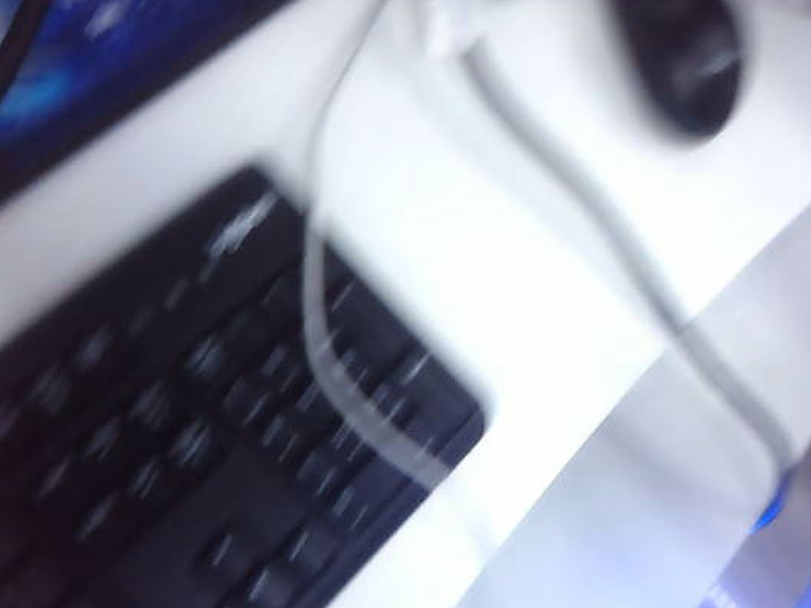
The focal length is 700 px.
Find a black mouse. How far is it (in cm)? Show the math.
Position in the image: (683, 39)
Edge pixels: (639, 72), (741, 37)
Apparent size = sqrt((741 - 639)^2 + (72 - 37)^2) = 108 px
Actual size: about 5.2 cm
Distance from the camera = focal length * actual size / apparent size = 700 * 5.2 / 108 = 33.7 cm
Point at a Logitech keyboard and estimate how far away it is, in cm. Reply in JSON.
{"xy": [151, 496], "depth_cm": 24.5}
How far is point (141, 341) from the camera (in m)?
0.251
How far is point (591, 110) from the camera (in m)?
0.355
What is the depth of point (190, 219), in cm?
26.5
